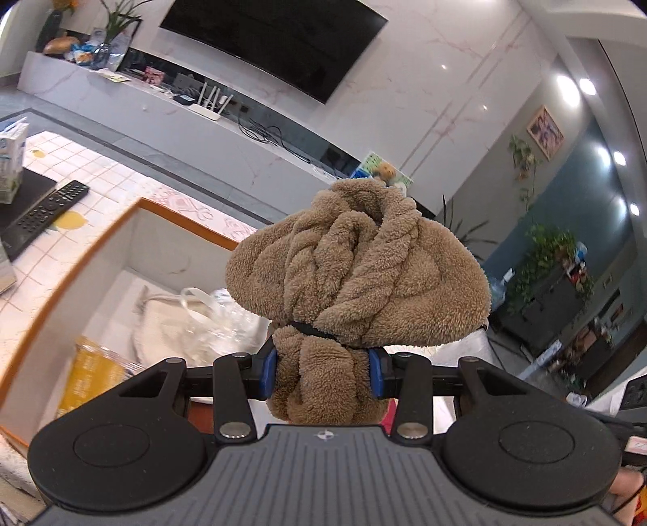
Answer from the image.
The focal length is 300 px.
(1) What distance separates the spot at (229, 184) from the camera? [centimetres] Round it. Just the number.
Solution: 166
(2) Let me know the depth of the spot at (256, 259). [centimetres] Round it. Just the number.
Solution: 14
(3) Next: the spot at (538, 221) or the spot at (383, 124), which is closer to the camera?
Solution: spot at (383, 124)
